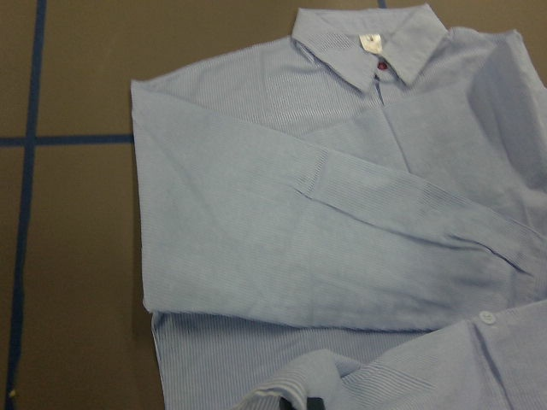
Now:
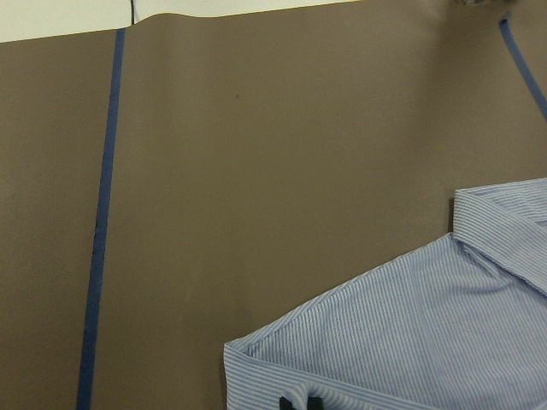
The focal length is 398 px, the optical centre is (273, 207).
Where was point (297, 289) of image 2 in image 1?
[184, 58]
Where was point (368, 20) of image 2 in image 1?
out of view
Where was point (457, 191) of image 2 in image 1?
[300, 9]
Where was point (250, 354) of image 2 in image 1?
[150, 90]
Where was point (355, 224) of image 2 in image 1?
[230, 24]
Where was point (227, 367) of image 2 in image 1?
[132, 94]
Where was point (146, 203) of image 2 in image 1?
out of view
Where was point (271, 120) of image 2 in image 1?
out of view
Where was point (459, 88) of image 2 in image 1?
out of view
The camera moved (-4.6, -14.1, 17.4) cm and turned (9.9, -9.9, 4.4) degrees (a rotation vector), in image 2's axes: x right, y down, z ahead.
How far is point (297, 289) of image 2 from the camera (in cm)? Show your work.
Match in image 1: (184, 58)
Lens distortion: small
Corrected for the turn = (184, 58) rotated by (-9.9, 9.9, -4.4) degrees = (249, 139)
Parallax in y = 139 − 289 = -150 px
Pixels from centre = 139 − 207 = -68 px
Depth = (focal length × move down − pixels from centre × move ahead) / parallax = (398 × (-14.1) − (-68) × 17.4) / (-150) = (-5611.8 − (-1183.2)) / (-150) = -4428.6 / (-150) = 29.5 cm
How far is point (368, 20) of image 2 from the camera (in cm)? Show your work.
Match in image 1: out of view, so can't triangulate
Estimated depth ≈ 41.8 cm
